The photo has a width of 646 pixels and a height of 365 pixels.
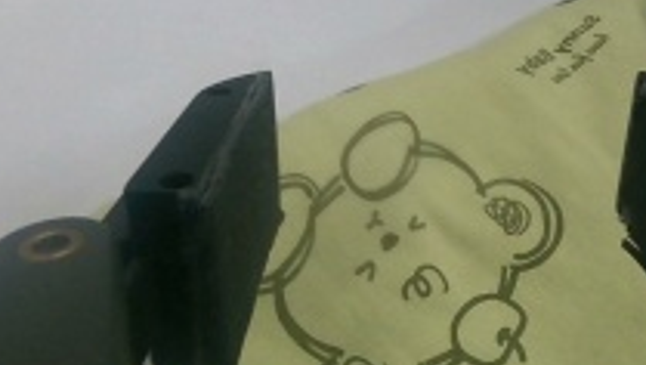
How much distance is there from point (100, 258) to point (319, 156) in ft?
0.436

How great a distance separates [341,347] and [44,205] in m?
0.093

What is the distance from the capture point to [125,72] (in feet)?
0.779

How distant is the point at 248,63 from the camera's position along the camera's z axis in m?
0.254

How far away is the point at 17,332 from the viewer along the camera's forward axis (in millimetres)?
66

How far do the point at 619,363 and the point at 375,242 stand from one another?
7.7 centimetres

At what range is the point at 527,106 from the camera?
9.02 inches

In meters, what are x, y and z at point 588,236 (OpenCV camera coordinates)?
(0.083, 0.017, 0.201)

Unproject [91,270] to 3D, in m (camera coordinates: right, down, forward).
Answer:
(-0.024, 0.009, 0.074)

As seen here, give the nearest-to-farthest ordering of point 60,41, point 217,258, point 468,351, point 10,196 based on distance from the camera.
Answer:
point 217,258 < point 468,351 < point 10,196 < point 60,41

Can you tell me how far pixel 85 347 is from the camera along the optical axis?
6.3 centimetres

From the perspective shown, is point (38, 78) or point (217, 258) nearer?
point (217, 258)

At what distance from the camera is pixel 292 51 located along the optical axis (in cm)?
26.3

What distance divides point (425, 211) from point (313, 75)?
8.2cm

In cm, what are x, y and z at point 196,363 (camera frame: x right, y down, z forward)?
(-1.6, 2.3, 8.7)

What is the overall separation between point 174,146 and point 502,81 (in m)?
0.170

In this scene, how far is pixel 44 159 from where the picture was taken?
20.8cm

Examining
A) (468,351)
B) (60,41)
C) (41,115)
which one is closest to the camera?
(468,351)

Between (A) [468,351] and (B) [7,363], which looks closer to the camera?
(B) [7,363]

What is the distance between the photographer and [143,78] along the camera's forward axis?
23.7 centimetres

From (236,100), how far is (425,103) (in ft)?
0.426

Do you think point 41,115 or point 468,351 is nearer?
point 468,351

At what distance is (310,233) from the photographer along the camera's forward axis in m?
0.192
